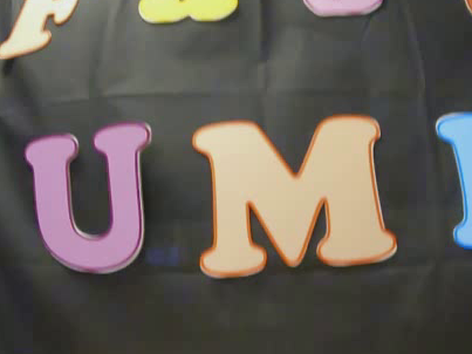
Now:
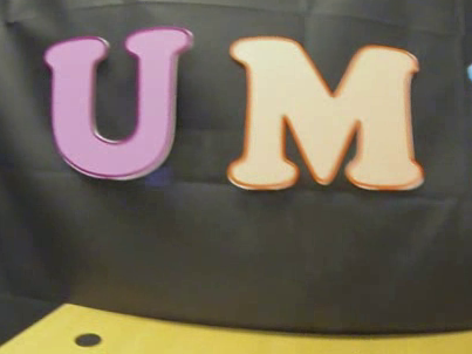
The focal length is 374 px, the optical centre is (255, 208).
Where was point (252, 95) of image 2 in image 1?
[216, 185]
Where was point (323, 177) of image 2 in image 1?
[293, 259]
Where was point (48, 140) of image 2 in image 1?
[35, 234]
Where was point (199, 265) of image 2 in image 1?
[186, 348]
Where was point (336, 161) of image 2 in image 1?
[305, 241]
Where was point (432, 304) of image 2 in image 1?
out of view
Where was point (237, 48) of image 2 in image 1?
[198, 138]
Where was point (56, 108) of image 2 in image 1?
[39, 205]
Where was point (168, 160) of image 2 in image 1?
[142, 253]
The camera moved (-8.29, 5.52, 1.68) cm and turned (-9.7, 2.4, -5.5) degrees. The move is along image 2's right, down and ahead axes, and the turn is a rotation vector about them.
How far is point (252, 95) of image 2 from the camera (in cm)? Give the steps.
In image 1: (216, 185)
Lens distortion: too large to triangulate
Depth ≈ 63.2 cm
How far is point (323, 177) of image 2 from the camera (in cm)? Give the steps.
In image 1: (293, 259)
Lens distortion: too large to triangulate
Depth ≈ 65.0 cm
